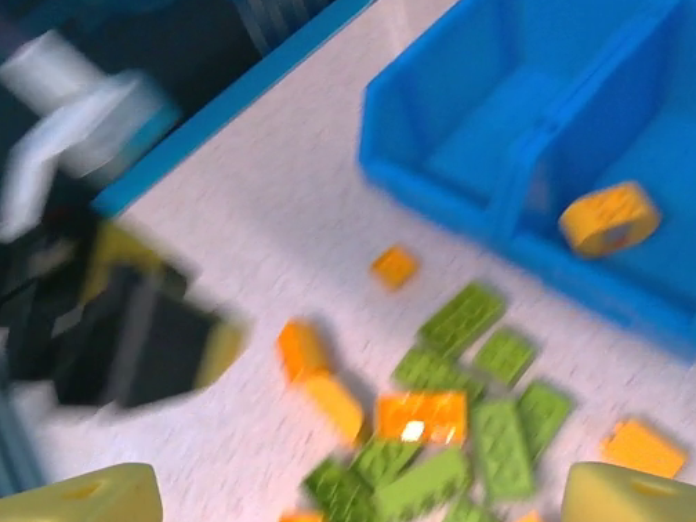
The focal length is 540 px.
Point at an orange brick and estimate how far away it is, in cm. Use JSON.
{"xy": [410, 417], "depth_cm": 37.4}
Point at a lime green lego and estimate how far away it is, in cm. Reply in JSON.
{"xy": [475, 310], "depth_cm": 41.9}
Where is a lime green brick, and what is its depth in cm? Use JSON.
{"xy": [503, 461], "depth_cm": 35.4}
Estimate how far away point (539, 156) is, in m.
0.36
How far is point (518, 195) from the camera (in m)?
0.38
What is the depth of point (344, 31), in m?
0.70
